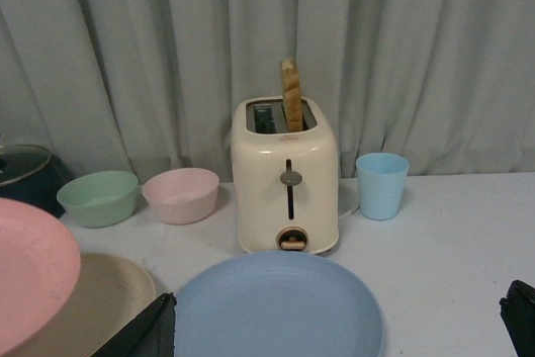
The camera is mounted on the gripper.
To center the gripper on the blue plate at <275, 333>, go left or right? Tell me briefly.
Left, I think.
What's the remaining forward stroke to the beige plate at <99, 306>? Tell me briefly.
Looks like 0.266 m.
How far must the end effector move forward until its tips are level with the pink plate at <12, 272>? Tell me briefly.
Estimated 0.231 m.
Quick one: lateral offset from the jaws to the pink plate at <12, 272>? Tell me briefly.
0.283 m to the left, approximately.
Is the blue plate at <275, 333> beyond where the jaws end up after a 0.51 m advance along their pointing direction? Answer yes or no.
no
The beige plate at <99, 306>, relative to the gripper: left side or right side? Tell me briefly.
The beige plate at <99, 306>? left.
Tell me whether the blue plate at <275, 333> is above or below the gripper axis in the wrist view, and how far. Tell me briefly.
Target offset 0.260 m down.
